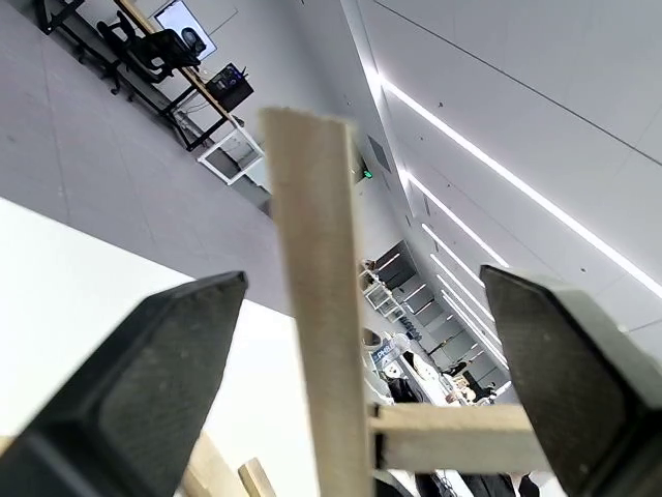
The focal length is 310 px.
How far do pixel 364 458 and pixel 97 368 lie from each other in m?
0.094

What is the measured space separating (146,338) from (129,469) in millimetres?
21

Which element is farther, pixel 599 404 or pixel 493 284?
pixel 493 284

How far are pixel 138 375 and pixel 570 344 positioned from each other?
7.7 centimetres

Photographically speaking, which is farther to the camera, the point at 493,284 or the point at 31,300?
the point at 31,300

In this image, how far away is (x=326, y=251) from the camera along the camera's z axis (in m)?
0.091

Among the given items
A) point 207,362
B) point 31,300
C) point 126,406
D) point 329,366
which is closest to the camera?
point 126,406

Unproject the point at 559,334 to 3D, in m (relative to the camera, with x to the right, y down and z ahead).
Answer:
(0.043, 0.014, 0.062)

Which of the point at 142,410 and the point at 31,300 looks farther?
the point at 31,300

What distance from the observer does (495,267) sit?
0.087 meters

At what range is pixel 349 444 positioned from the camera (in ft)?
0.362

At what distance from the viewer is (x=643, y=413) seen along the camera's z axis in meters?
0.045

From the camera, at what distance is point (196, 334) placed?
0.069m

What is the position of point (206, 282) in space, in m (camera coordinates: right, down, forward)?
(-0.034, 0.004, 0.078)

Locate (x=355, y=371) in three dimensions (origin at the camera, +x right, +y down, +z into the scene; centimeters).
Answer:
(0.4, 3.5, 10.2)

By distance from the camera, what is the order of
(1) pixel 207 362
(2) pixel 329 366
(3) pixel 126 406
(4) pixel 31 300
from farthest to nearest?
1. (4) pixel 31 300
2. (2) pixel 329 366
3. (1) pixel 207 362
4. (3) pixel 126 406

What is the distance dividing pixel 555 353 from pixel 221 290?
7.7cm

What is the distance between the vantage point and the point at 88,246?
373mm

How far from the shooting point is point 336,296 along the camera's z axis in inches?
3.74

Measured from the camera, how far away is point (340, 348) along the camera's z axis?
10.0 cm

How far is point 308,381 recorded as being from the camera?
0.104 m

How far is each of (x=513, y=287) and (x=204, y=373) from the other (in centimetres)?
7.7
